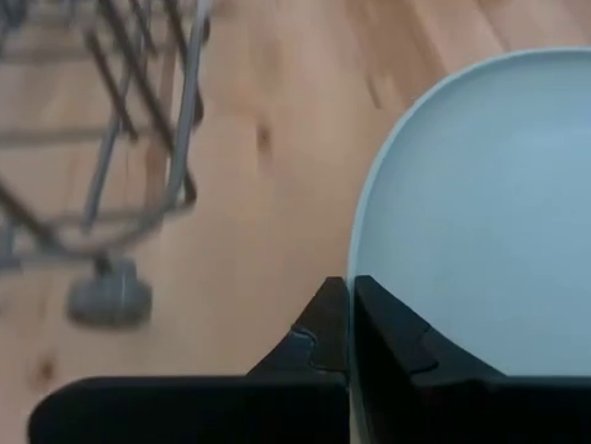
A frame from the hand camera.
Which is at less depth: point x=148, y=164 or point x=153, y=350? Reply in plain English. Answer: Of point x=153, y=350 and point x=148, y=164, the one nearer the lens is point x=153, y=350.
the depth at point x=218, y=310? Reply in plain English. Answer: In camera coordinates, point x=218, y=310 has a depth of 169 mm.
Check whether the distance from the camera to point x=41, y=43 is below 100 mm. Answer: no
